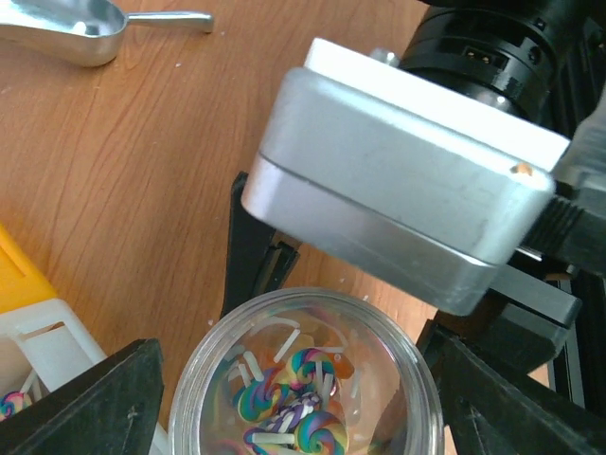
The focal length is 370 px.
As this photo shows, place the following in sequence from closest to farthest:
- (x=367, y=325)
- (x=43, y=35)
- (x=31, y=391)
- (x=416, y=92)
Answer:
(x=416, y=92), (x=367, y=325), (x=31, y=391), (x=43, y=35)

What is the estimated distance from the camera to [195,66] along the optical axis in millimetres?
294

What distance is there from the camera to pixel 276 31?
1.021 feet

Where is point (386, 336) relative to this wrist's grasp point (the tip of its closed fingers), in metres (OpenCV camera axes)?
(0.024, -0.004, 0.010)

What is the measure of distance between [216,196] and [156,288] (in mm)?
72

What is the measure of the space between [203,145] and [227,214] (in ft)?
0.19

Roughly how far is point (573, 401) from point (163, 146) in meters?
0.32

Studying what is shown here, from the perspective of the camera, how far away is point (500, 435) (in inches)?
2.72

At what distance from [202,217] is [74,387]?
187mm

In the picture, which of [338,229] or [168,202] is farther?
[168,202]

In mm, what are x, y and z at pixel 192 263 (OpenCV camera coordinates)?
(-68, 21, 237)

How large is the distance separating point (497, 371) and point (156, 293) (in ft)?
0.67

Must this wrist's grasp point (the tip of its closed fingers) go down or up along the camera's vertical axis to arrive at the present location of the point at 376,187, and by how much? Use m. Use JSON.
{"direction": "up", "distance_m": 0.040}

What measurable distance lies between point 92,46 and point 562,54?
0.930ft

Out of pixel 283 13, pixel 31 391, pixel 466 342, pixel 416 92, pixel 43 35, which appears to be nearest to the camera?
pixel 416 92

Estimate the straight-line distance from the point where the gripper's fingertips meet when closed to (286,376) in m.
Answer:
0.03

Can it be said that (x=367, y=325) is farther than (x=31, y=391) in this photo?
No

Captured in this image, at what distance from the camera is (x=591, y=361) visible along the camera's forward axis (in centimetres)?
23.4

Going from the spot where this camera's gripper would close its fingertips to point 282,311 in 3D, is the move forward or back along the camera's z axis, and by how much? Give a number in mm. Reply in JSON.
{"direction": "forward", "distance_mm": 18}

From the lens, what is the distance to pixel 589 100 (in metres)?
0.30

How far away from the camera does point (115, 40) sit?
0.27 metres

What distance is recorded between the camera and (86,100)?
0.28m

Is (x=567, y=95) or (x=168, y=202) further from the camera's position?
(x=567, y=95)

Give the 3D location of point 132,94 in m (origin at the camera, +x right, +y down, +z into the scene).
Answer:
(-0.128, -0.103, 0.282)

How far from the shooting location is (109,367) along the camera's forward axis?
7.5 cm

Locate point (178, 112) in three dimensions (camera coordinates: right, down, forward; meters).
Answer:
(-0.091, -0.088, 0.278)

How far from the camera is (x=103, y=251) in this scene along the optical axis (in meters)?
0.24
